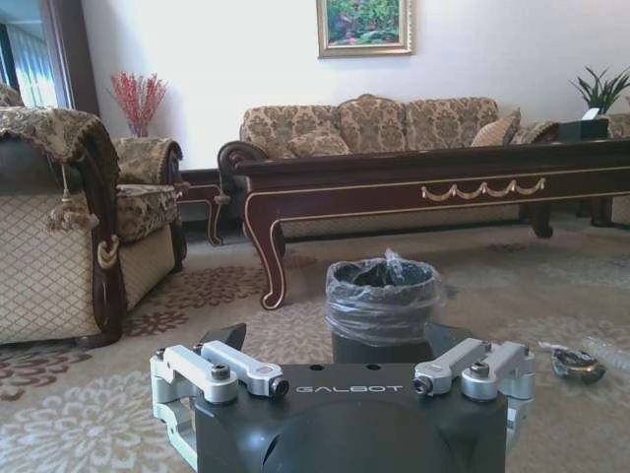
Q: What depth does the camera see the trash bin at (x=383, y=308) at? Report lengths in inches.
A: 27.2 in
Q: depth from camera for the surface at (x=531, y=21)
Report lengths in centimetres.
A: 327.2 cm
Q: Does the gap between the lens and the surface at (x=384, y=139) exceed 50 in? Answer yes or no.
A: yes
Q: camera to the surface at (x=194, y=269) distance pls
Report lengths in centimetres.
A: 197.5 cm
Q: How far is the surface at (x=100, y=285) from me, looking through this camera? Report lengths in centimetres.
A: 109.0 cm
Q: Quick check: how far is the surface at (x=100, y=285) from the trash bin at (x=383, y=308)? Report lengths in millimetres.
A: 832 mm
